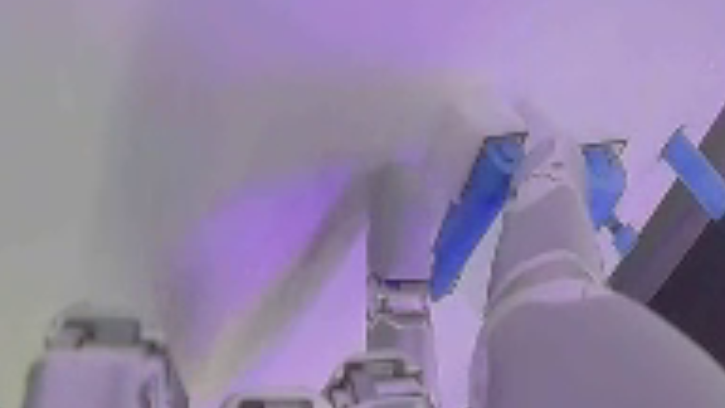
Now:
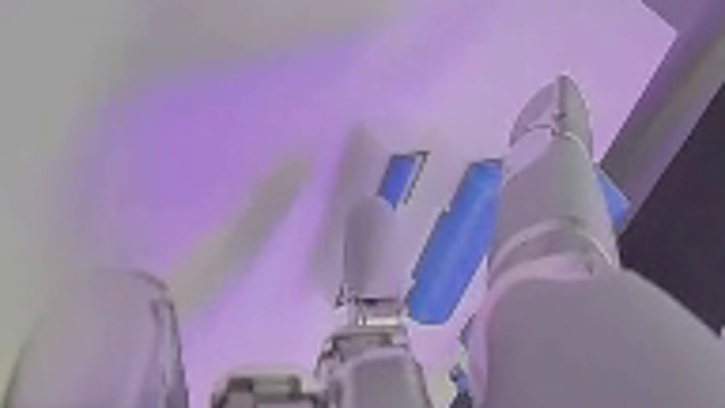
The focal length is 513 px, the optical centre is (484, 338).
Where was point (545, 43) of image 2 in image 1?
[649, 5]
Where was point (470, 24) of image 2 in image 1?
out of view
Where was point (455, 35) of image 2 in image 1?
out of view
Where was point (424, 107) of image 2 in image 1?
[515, 68]
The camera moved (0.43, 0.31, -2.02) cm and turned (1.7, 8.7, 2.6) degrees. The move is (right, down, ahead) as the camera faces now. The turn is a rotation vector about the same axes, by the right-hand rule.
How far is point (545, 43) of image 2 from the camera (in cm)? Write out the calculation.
In image 1: (649, 5)
Lens distortion: too large to triangulate
Estimated depth ≈ 18.8 cm
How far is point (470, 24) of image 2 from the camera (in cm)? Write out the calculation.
In image 1: out of view, so can't triangulate
Estimated depth ≈ 14.5 cm
